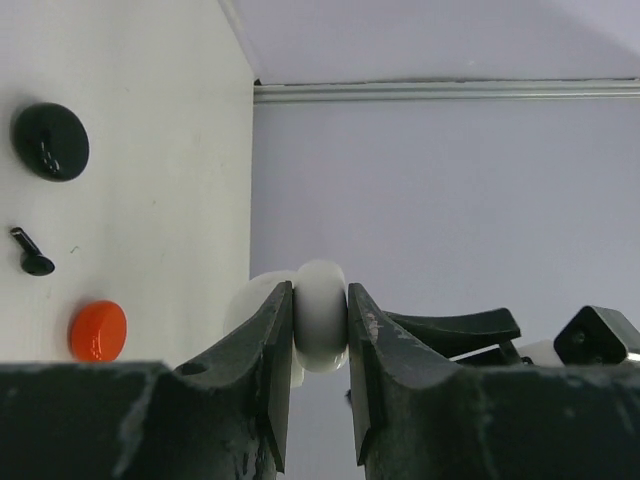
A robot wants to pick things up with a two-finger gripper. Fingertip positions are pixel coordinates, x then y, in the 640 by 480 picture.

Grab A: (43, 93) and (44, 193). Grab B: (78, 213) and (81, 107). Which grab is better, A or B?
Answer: A

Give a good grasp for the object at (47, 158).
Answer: [[33, 84], [54, 197]]

